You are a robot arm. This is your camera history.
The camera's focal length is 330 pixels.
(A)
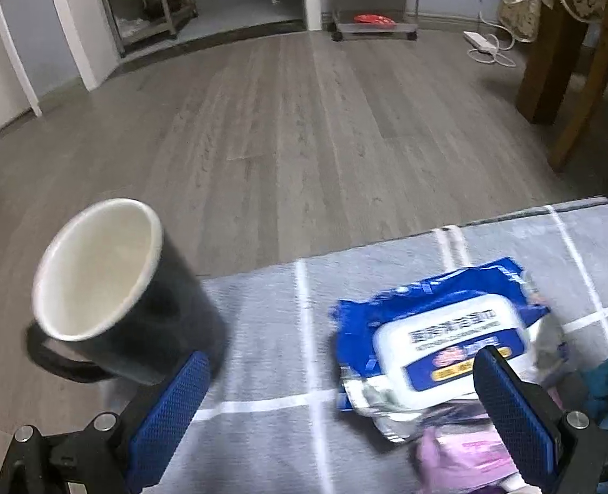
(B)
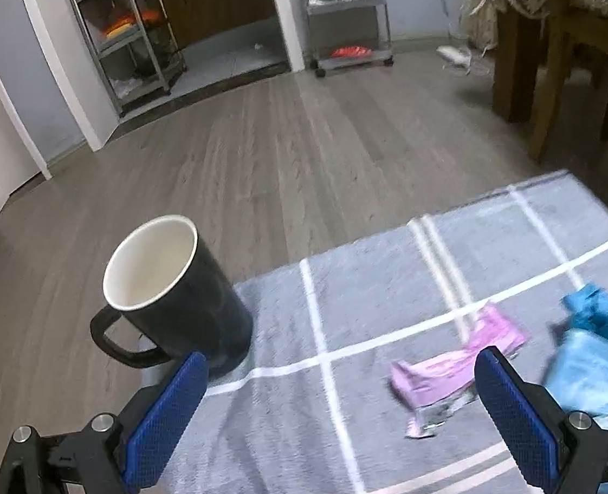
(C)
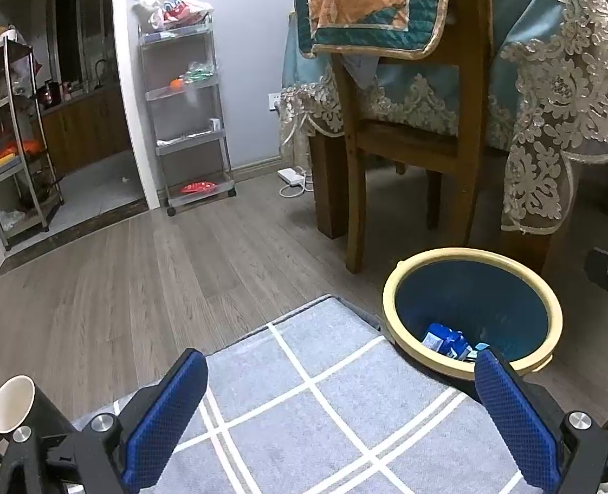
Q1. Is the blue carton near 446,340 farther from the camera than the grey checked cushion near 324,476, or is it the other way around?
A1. The blue carton.

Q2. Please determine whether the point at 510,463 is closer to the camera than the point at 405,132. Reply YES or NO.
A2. YES.

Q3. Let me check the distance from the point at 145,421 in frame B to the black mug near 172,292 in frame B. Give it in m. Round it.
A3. 0.13 m.

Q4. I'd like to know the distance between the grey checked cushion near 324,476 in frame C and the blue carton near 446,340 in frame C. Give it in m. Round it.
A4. 0.34 m.

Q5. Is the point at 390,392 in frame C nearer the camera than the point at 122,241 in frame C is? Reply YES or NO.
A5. YES.

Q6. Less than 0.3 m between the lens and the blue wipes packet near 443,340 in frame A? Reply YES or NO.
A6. YES.

